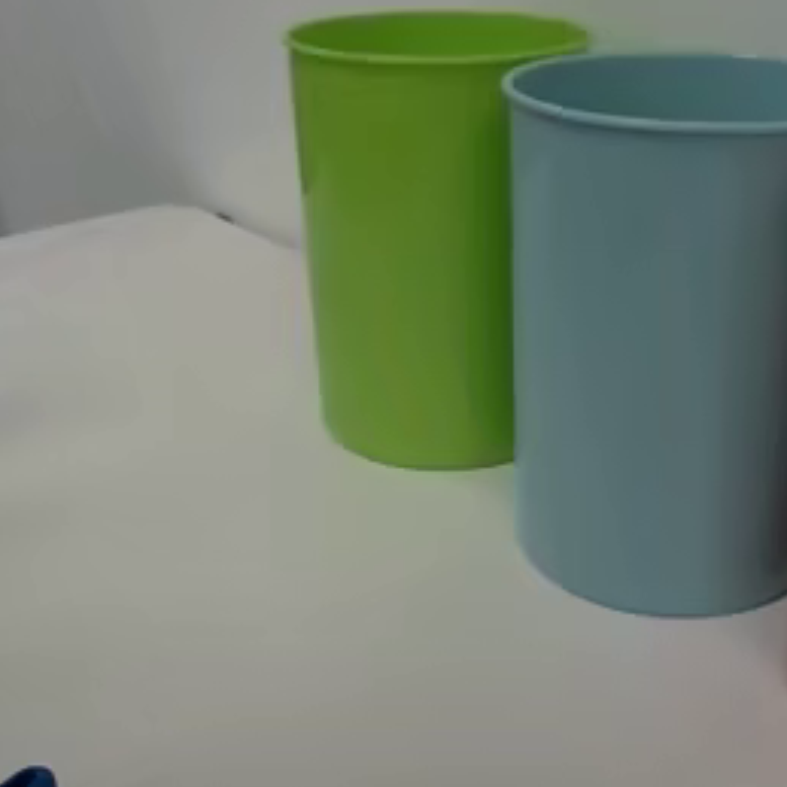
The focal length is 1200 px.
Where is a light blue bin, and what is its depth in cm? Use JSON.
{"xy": [666, 256], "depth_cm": 45.8}
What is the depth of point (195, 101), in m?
1.066
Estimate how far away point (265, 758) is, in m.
0.456
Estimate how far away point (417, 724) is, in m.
0.475
